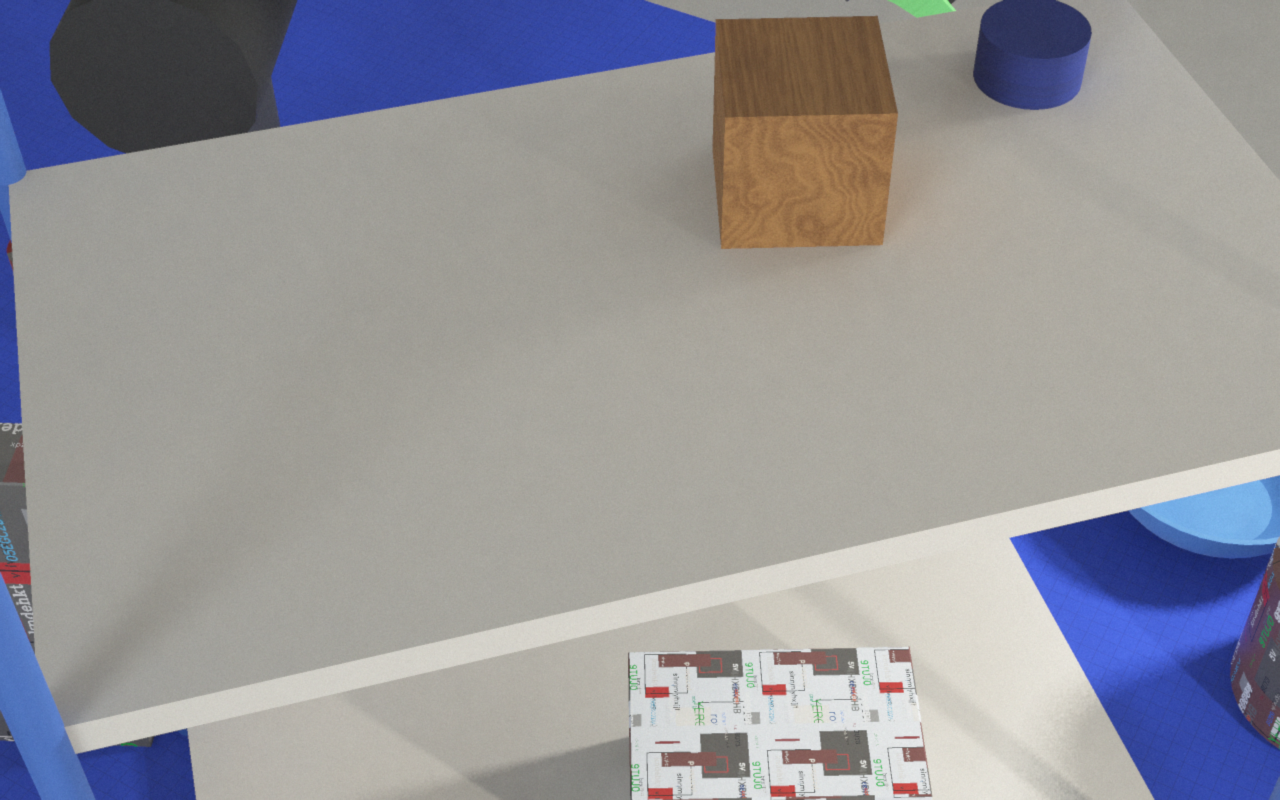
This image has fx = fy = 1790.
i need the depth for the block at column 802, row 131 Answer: The range from the camera to the block at column 802, row 131 is 550 millimetres.
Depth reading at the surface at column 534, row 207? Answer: The camera sees the surface at column 534, row 207 at a depth of 599 millimetres.
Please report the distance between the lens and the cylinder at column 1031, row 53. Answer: The cylinder at column 1031, row 53 lies at roughly 621 millimetres from the camera.
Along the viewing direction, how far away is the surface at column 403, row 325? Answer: The camera is separated from the surface at column 403, row 325 by 559 millimetres.
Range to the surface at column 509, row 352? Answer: The picture puts the surface at column 509, row 352 at a depth of 550 millimetres.
